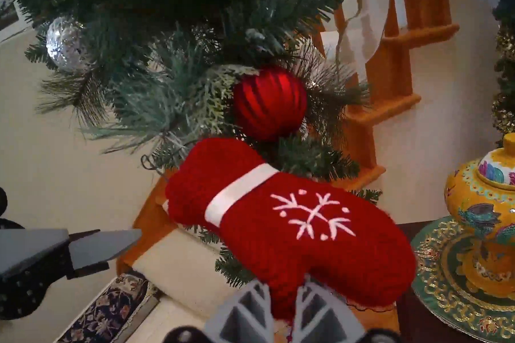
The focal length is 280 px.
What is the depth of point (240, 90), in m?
0.254
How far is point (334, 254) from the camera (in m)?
0.105
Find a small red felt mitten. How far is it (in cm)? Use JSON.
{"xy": [290, 226], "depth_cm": 10.9}
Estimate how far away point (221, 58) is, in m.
0.258
